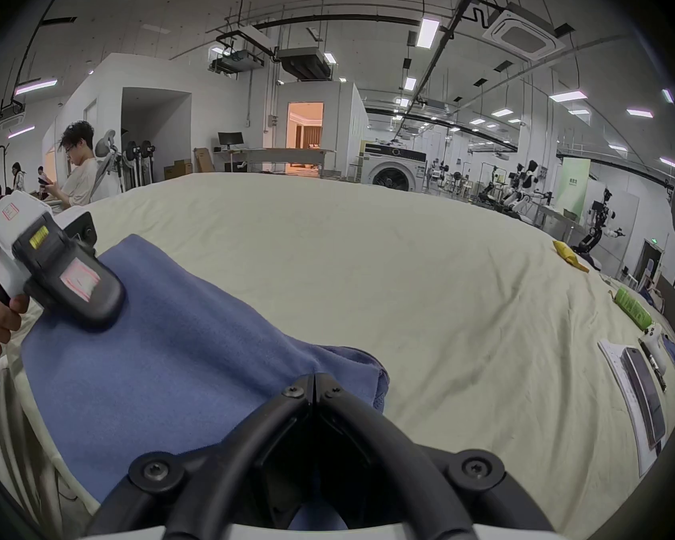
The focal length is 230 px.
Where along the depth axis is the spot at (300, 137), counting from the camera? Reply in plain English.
About 6.82 metres.
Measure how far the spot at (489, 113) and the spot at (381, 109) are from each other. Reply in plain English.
About 4.14 metres apart.
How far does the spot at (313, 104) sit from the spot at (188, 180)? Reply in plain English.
Around 6.88 metres.
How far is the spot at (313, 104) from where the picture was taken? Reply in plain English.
5.83 metres from the camera.
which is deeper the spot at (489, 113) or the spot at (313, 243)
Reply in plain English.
Looks like the spot at (489, 113).
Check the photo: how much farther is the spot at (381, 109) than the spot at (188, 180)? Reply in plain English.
The spot at (381, 109) is farther by 6.42 metres.
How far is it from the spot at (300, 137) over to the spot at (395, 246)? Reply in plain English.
Just about 7.98 metres.
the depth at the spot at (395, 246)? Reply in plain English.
The depth is 0.33 metres.
